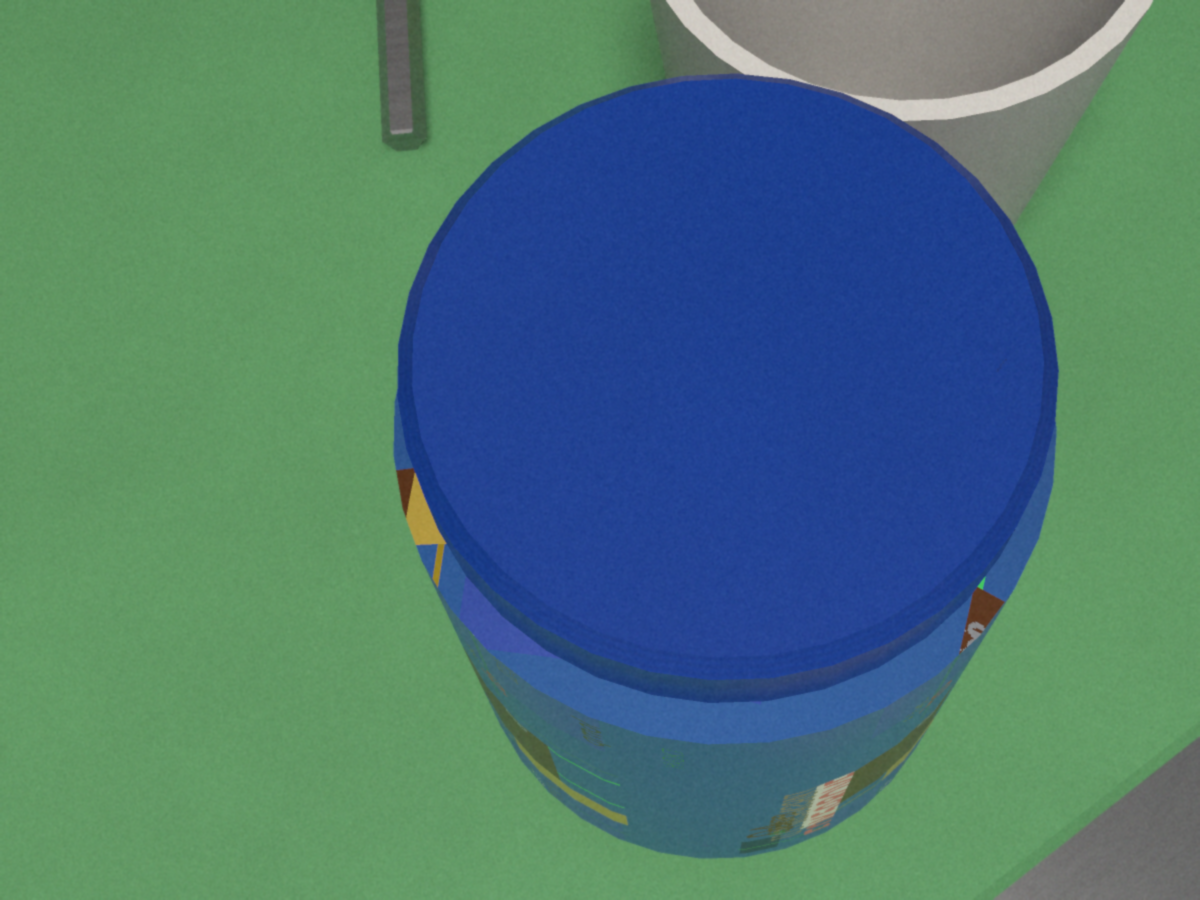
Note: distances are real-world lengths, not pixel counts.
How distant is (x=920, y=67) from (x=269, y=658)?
0.157m

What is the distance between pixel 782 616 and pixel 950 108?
0.246ft

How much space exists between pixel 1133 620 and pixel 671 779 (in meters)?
0.118

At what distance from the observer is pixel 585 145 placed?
20.8cm

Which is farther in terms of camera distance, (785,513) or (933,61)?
(933,61)

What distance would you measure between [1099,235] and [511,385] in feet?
0.578

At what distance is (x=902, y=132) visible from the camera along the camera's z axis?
20.6cm

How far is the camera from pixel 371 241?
0.342 metres

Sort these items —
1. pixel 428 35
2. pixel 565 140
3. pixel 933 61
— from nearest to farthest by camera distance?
pixel 565 140 → pixel 933 61 → pixel 428 35

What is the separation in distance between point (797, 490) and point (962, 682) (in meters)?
0.127

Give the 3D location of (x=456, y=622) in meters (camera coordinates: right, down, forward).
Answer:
(-0.018, 0.021, 0.217)

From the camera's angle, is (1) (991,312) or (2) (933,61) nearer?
(1) (991,312)

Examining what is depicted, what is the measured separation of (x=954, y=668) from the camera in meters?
0.214

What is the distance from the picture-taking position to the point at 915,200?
20.3 cm

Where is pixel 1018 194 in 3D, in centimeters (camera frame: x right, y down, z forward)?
(6.2, -3.8, 26.3)

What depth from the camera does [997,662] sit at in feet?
1.007

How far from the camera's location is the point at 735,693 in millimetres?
193

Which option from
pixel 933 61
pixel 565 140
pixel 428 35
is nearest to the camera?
pixel 565 140

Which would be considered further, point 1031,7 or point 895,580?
point 1031,7

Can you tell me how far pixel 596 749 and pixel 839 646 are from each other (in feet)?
0.156

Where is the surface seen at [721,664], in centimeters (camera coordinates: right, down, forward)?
(1.3, 2.3, 18.6)

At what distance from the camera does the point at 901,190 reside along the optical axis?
0.204m

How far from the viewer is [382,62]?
35.0cm
